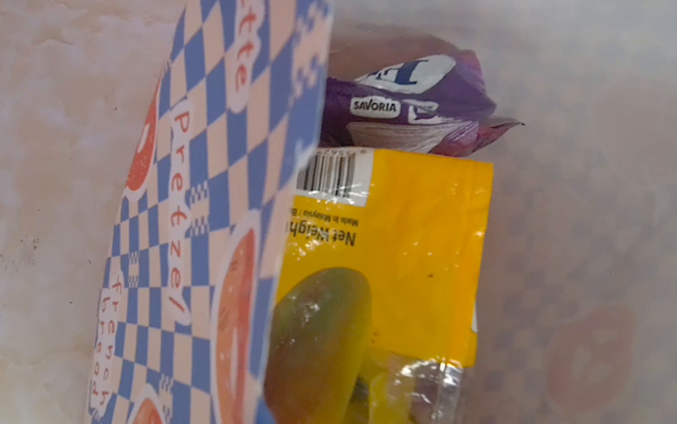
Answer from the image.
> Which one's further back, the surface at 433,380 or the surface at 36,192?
The surface at 36,192 is farther.
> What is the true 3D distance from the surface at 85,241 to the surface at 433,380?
It's about 0.235 m.
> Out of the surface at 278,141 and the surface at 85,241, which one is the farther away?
The surface at 85,241, it's more distant.
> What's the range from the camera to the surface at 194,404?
About 0.107 m from the camera.
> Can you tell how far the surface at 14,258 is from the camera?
I'd say 0.276 m.
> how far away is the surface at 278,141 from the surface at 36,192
Roughly 0.282 m in a straight line.
